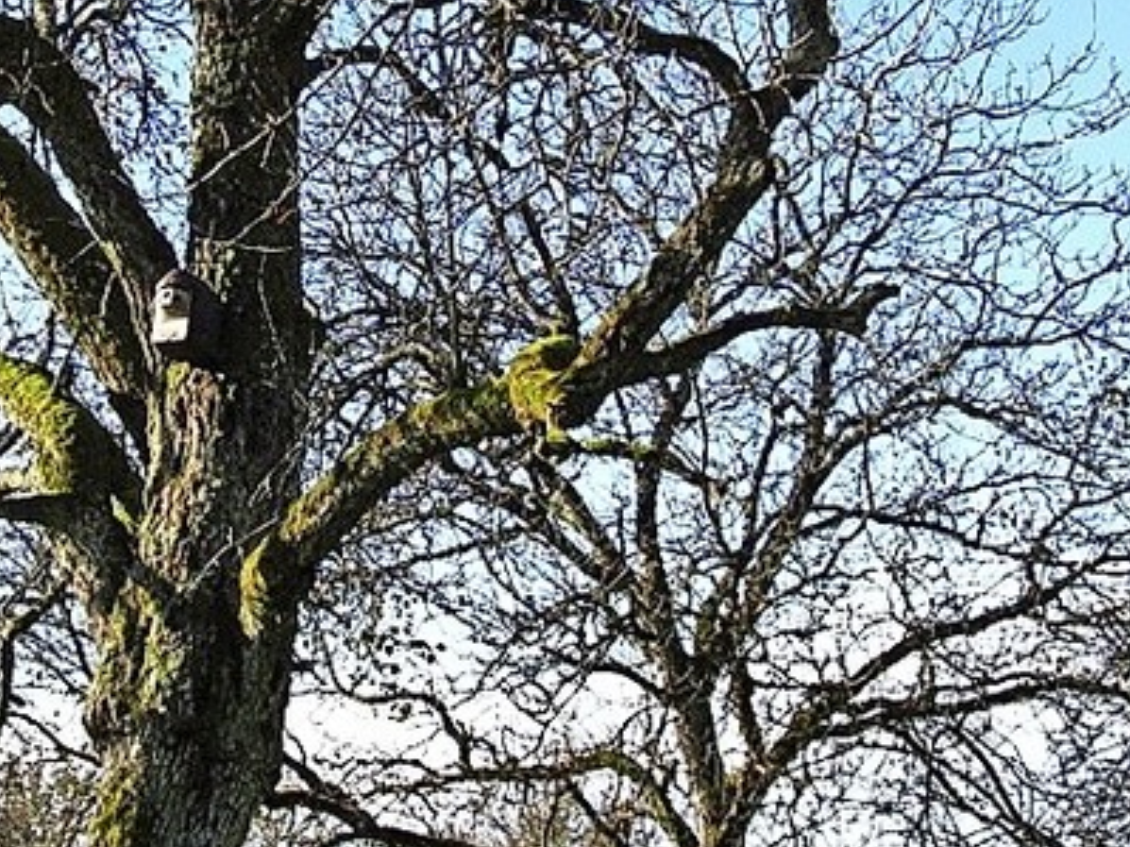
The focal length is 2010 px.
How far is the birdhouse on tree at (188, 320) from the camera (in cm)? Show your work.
Opposite edges: (188, 272), (188, 364)
True size ≈ 34.5 cm
Apparent size = 364 - 272 = 92 px
Depth = focal length · true size / apparent size = 2010 · 34.5 / 92 = 753.8 cm
